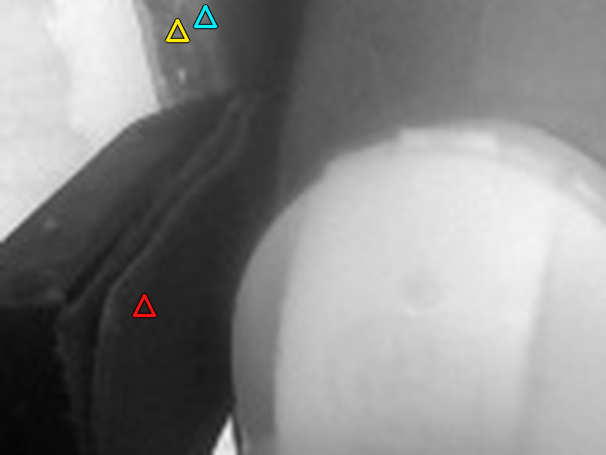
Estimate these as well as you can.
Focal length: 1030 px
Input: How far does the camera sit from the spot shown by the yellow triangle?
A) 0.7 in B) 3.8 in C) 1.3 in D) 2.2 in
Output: B
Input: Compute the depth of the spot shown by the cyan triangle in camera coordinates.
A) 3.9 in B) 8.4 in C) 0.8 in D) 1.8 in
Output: A
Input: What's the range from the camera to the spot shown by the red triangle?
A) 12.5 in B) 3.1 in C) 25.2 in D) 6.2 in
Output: B
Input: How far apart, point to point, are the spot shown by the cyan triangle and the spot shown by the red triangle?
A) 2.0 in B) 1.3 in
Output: B
